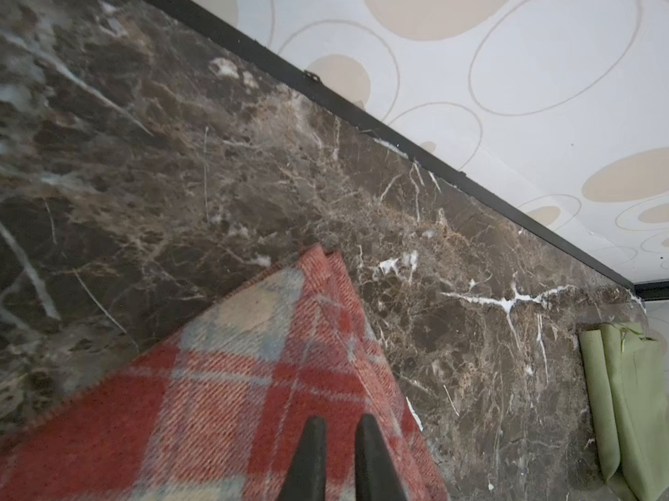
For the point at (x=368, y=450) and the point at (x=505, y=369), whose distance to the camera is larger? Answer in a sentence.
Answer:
The point at (x=505, y=369) is farther.
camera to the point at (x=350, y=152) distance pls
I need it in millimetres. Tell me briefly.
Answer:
About 230 millimetres from the camera.
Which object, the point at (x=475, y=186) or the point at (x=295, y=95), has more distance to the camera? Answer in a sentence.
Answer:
The point at (x=475, y=186) sits farther back.
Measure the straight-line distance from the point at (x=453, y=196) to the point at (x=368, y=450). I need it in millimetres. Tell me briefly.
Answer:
Just about 258 millimetres.
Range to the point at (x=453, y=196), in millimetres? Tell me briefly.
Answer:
293 millimetres.
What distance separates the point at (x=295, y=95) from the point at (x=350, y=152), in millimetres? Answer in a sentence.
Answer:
My estimate is 52 millimetres.
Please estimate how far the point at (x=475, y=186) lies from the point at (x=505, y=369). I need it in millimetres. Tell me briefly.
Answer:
approx 181 millimetres
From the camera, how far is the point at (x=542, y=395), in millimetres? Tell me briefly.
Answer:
Around 314 millimetres.
